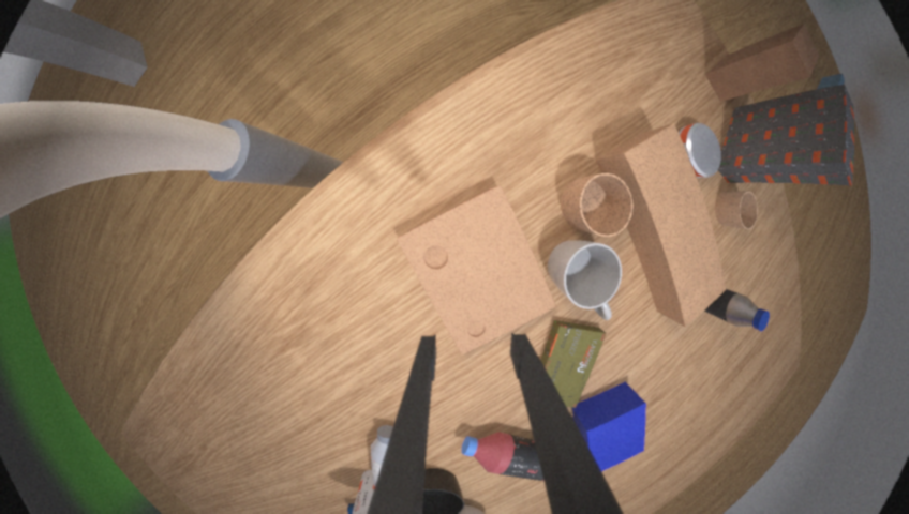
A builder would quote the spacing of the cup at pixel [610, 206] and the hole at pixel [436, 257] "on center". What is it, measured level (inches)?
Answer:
8.1
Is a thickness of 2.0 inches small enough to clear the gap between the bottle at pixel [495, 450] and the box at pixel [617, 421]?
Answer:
no
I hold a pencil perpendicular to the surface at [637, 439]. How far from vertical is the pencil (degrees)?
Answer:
0
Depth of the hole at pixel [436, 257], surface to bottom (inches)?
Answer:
0.2
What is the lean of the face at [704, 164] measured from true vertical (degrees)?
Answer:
89
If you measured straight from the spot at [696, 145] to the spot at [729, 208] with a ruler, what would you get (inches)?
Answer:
4.9
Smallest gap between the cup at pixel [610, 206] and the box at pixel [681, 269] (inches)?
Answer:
0.4
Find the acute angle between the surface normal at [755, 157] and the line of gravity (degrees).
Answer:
90
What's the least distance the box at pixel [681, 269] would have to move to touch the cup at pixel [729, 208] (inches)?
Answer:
3.5
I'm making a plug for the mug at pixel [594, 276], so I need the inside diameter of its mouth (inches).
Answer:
2.8
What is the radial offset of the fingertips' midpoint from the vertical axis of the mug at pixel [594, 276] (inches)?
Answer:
6.1
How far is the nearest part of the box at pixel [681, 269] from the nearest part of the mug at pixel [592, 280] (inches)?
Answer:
2.5
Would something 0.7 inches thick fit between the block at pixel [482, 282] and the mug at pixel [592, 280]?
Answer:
no
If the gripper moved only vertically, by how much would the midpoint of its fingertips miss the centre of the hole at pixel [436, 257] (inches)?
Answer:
1.1
